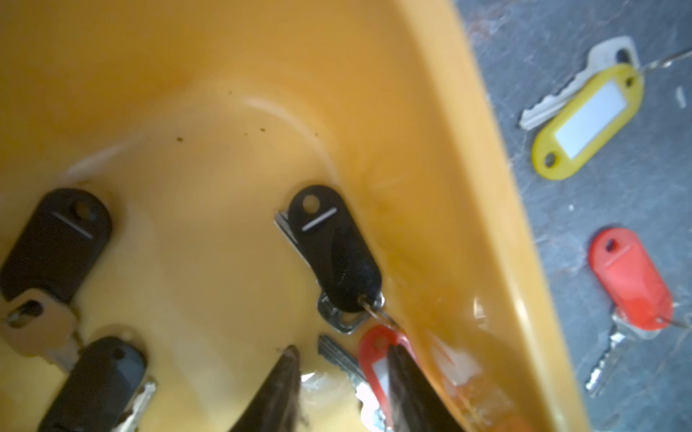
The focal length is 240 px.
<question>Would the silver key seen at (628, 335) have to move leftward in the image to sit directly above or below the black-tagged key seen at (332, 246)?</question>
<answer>Yes.</answer>
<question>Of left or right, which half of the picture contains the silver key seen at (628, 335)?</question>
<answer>Right.</answer>
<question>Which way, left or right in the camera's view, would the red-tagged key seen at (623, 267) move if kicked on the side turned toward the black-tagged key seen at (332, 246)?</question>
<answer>Right.</answer>
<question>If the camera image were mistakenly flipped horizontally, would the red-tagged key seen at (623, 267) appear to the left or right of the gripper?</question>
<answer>Left.</answer>
